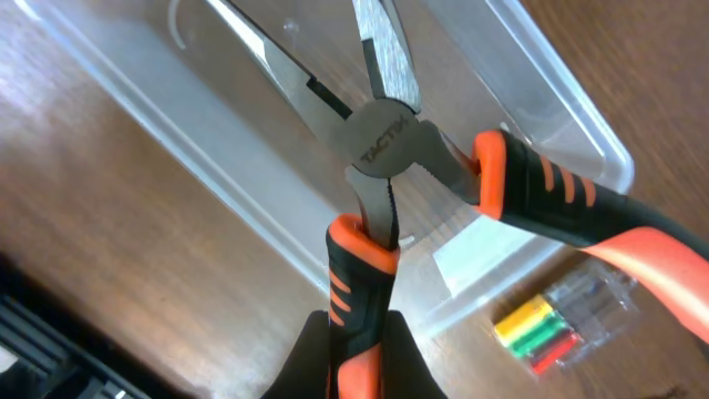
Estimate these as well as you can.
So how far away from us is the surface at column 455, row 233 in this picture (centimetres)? 31.9 centimetres
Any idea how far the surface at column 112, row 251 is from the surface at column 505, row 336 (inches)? 14.8 inches
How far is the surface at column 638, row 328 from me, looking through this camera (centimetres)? 33.8 centimetres
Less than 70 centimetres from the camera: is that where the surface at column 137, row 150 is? yes
